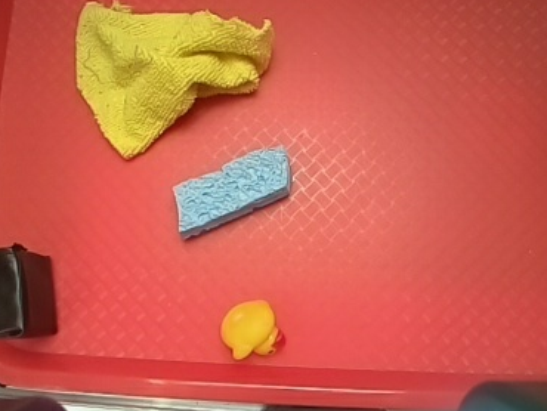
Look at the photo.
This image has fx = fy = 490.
camera to the black box distance pls
(in cm) Roughly is fine. Digits only. 28
Compute the depth of the point at (294, 207) in camera coordinates. (in cm) Roughly is fine. Digits only. 32
Point to the tray, then give the depth in cm. (467, 188), 32 centimeters
